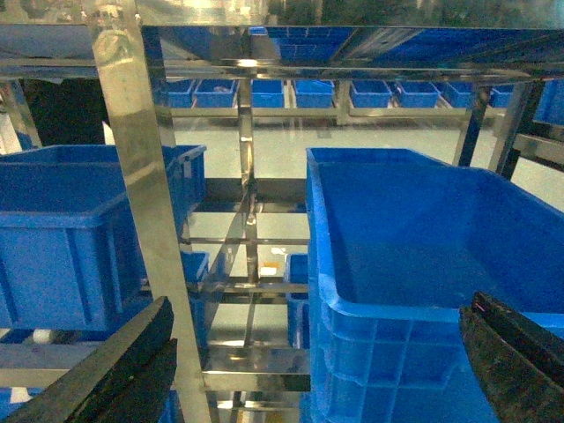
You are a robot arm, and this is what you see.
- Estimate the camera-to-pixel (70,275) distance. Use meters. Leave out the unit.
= 0.446
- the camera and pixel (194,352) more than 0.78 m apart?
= Nope.
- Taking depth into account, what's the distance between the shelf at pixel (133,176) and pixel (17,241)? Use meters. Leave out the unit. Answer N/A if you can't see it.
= 0.252
